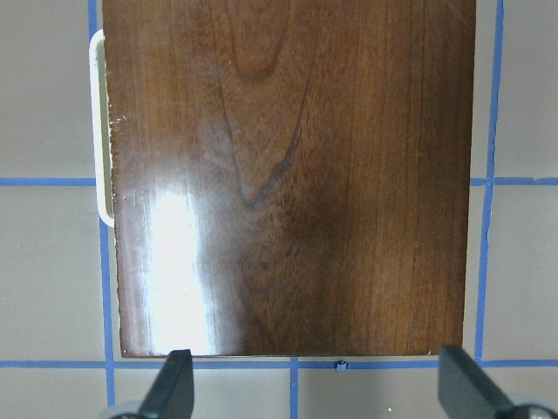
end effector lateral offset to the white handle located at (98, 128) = Left by 175 millimetres.
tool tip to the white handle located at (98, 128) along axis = 208 millimetres.
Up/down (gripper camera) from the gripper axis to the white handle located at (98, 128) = Up.
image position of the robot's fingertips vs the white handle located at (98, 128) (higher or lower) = Lower.
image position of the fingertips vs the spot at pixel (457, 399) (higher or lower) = Higher.
